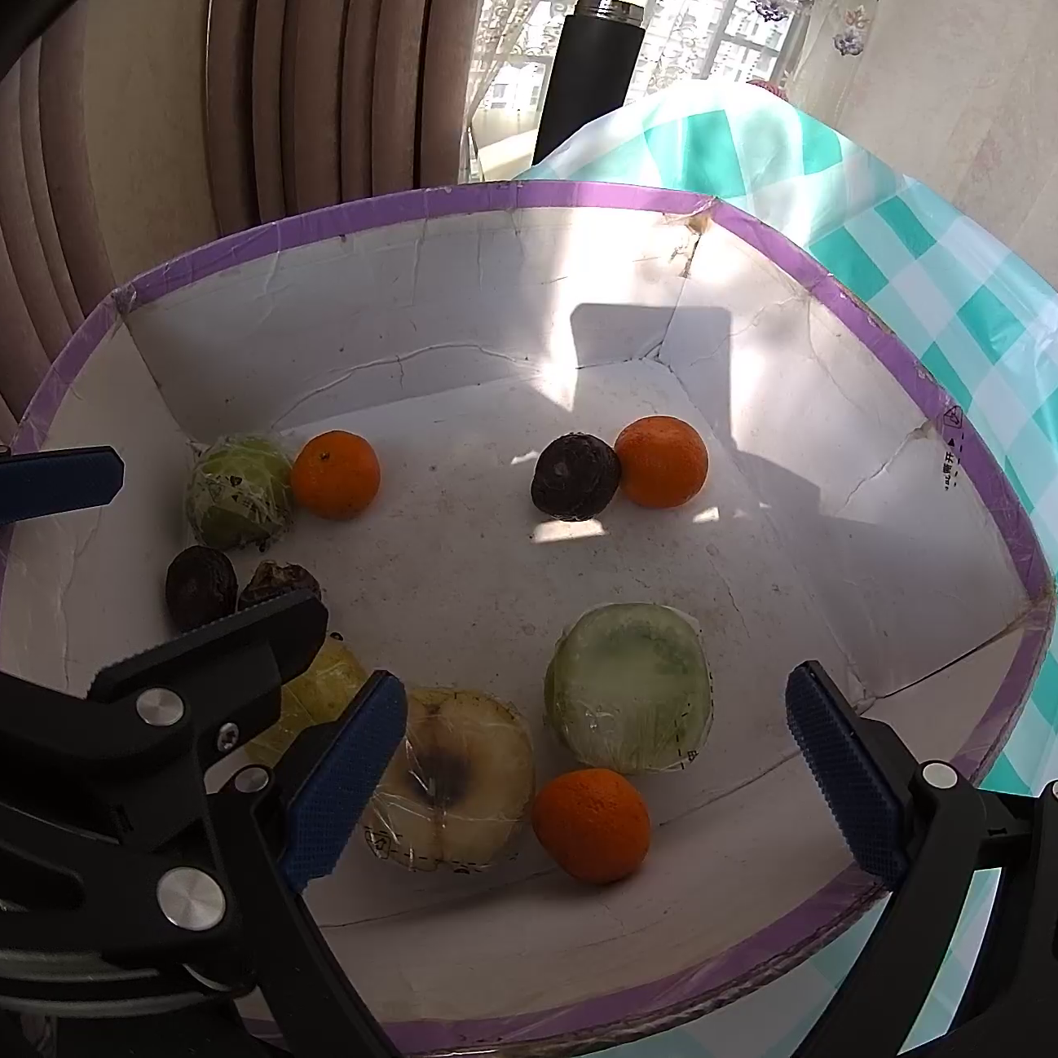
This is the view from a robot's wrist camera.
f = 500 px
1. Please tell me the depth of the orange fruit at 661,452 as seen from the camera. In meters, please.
It's about 0.22 meters away.
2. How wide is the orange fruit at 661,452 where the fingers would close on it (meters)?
That'd be about 0.04 meters.
